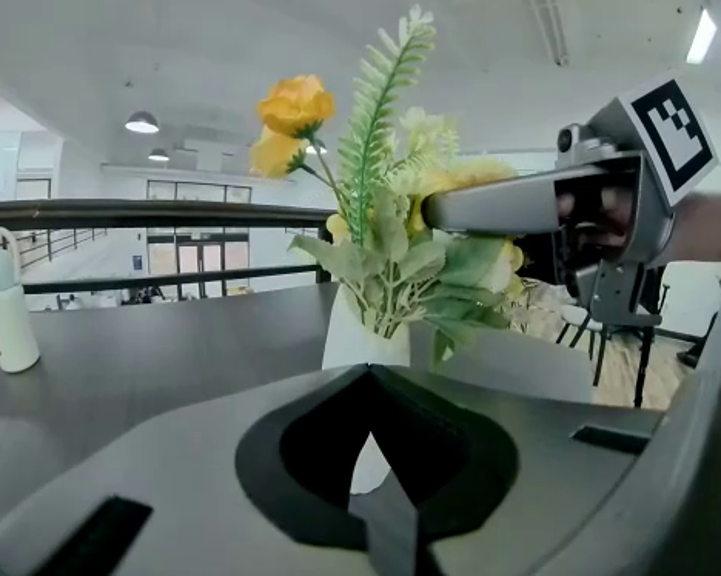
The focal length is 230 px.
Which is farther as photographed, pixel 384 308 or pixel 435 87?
pixel 435 87

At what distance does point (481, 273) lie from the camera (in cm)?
12.5

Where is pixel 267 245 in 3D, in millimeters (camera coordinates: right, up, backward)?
(-2816, 1215, -6673)

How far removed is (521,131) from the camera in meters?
2.30

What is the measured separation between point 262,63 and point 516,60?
3997mm

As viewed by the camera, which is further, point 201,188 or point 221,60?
point 201,188

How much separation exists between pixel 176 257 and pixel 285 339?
7389 millimetres

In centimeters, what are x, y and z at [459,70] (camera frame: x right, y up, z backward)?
(155.0, 335.7, -245.4)

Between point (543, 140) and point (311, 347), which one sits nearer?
point (311, 347)

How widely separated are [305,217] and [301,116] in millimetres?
794

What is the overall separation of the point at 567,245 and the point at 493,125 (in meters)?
3.76

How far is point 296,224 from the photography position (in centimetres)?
83.0

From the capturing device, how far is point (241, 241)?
6846 mm

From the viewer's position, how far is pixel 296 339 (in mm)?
484

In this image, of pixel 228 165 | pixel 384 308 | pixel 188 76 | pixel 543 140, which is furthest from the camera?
pixel 228 165

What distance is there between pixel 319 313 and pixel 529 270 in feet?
1.73

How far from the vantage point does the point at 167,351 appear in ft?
1.19

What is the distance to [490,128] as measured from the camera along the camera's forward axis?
2.57 metres

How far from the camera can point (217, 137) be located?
4.44 meters

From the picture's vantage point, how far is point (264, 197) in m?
6.60

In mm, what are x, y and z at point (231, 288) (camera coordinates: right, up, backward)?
(-4247, -126, -7264)

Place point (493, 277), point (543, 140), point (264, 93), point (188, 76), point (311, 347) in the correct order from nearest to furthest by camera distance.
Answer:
point (493, 277) → point (311, 347) → point (543, 140) → point (188, 76) → point (264, 93)

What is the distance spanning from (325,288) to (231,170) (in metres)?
6.26
